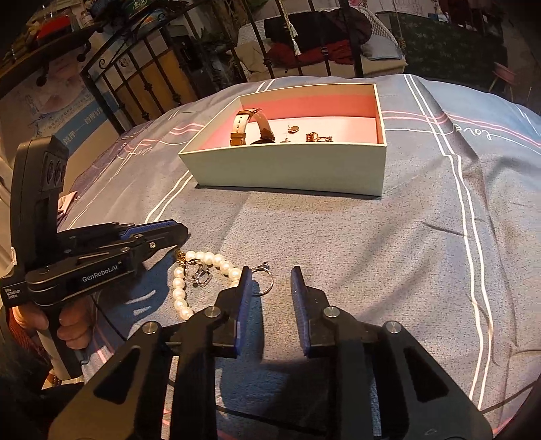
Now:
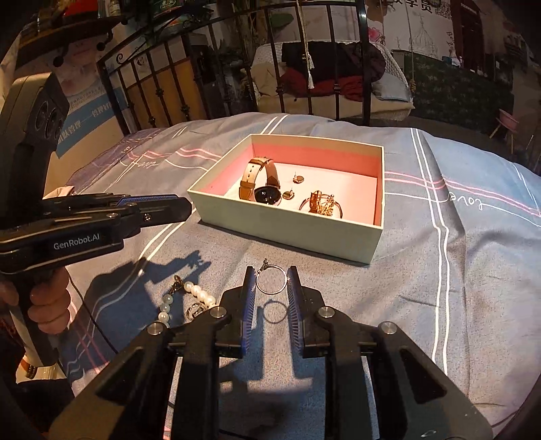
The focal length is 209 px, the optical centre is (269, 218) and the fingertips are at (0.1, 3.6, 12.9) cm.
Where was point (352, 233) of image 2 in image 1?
[355, 157]
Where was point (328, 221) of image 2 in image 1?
[327, 146]
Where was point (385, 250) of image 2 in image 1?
[396, 181]
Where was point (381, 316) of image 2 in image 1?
[405, 246]
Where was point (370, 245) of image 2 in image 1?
[377, 169]
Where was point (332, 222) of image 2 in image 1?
[331, 147]
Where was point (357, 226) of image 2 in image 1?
[359, 147]
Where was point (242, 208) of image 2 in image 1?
[235, 155]
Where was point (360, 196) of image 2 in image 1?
[359, 129]
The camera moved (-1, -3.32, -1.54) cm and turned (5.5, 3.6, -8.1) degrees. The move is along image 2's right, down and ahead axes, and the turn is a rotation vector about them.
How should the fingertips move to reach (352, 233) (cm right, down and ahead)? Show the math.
In image 1: (355, 157)
Lens distortion: too large to triangulate
Estimated depth ~ 15.6 cm
Right of the camera ~ 6.5 cm
Down from the camera ~ 1.1 cm
Offset = (right, down, depth) - fingertips = (6.5, 1.1, 15.6) - (0.1, 3.6, 12.9) = (6.4, -2.5, 2.7) cm
Between the fingers? no
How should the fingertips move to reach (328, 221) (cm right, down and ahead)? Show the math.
In image 1: (327, 146)
Lens distortion: too large to triangulate
Estimated depth ~ 15.8 cm
Right of the camera = (x - centre x) * depth / focal length = (328 - 269) * 15.8 / 209 = 4.5 cm
Down from the camera = (y - centre y) * depth / focal length = (221 - 218) * 15.8 / 209 = 0.2 cm
Offset = (right, down, depth) - fingertips = (4.5, 0.2, 15.8) - (0.1, 3.6, 12.9) = (4.4, -3.4, 2.9) cm
Between the fingers? no
